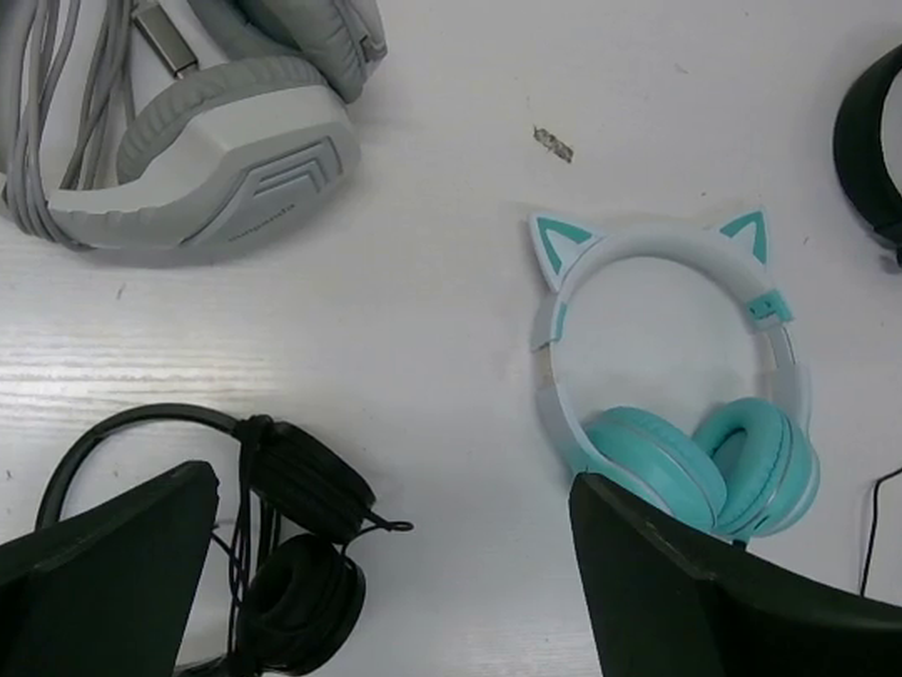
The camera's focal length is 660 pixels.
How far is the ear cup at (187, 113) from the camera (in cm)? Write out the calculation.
True span ≈ 9.0 cm
Edge pixels: (119, 148), (299, 58)
Apparent span = sqrt((299 - 119)^2 + (148 - 58)^2) = 201 px
Distance from the camera = focal length * true span / apparent span = 660 * 9.0 / 201 = 29.6 cm
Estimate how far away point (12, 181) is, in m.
0.27
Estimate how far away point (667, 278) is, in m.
0.44
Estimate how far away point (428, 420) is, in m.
0.39
